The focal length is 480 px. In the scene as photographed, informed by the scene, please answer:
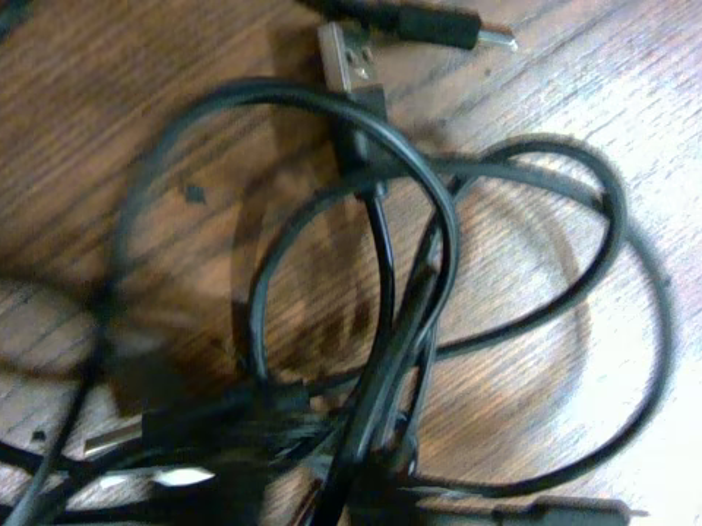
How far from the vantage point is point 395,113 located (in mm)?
108

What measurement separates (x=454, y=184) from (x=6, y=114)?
96 mm

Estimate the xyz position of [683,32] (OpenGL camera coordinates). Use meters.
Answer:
(0.082, 0.057, -0.123)

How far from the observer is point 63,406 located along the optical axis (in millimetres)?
106

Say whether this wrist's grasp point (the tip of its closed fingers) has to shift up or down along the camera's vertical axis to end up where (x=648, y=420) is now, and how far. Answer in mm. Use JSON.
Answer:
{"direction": "down", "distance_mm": 19}

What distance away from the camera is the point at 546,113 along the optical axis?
4.68 inches

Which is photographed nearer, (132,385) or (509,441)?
(132,385)

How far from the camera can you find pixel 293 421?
0.361 ft

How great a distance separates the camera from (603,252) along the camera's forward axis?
13.6cm

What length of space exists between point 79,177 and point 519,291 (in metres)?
0.112

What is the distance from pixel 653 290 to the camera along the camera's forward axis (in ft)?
0.481

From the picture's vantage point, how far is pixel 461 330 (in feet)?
0.431

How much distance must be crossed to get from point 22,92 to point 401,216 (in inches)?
3.29

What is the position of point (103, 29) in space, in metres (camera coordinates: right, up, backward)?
(-0.047, 0.045, -0.087)

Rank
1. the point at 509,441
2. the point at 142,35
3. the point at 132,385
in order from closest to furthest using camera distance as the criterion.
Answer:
the point at 142,35 < the point at 132,385 < the point at 509,441

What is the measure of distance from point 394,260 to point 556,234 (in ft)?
0.156

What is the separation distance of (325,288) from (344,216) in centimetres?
1.8

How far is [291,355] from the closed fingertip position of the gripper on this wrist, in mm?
27

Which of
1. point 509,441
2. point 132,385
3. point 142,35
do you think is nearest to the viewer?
point 142,35

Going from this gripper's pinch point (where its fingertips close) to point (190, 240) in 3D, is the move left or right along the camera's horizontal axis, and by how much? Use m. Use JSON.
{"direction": "left", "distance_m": 0.028}

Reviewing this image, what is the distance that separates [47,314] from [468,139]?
0.342 ft

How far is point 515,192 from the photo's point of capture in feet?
0.404

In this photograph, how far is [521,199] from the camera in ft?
0.408

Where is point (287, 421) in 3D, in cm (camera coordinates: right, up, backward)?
(-1.5, -3.7, -11.0)

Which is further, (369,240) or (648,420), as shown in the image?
(648,420)

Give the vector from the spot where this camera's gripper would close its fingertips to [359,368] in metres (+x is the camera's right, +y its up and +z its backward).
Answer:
(0.010, 0.006, -0.030)
